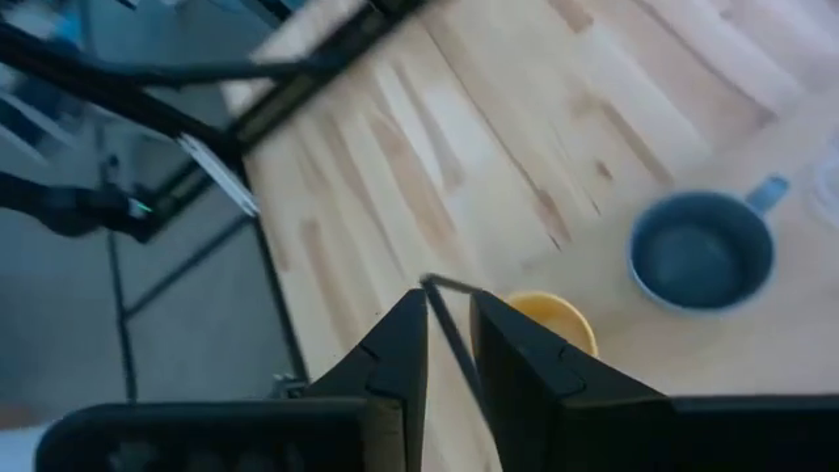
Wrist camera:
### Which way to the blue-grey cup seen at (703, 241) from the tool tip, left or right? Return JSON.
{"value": "right"}

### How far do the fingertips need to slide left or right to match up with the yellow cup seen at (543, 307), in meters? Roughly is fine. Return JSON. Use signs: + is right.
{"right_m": 0.08}

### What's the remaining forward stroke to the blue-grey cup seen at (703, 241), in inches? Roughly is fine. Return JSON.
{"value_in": 9}

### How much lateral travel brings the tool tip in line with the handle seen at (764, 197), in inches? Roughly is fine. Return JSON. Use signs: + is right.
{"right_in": 11}

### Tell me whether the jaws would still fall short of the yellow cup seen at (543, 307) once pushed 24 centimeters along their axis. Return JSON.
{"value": false}

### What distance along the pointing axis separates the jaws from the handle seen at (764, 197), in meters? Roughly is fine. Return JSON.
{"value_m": 0.24}

